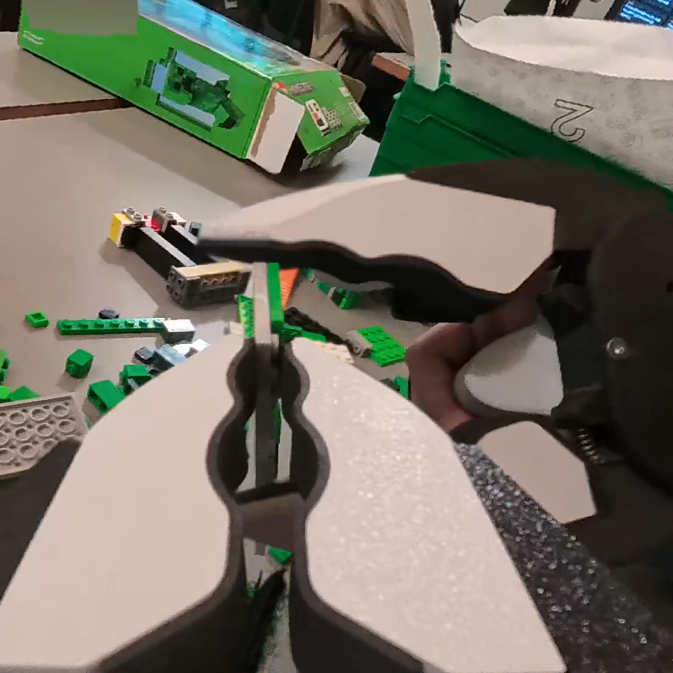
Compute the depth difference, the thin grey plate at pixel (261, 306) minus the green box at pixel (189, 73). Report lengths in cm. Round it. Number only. -42
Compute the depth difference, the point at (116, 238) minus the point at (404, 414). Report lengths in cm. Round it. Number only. 26
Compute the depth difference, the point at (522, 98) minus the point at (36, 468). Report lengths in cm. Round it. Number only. 44
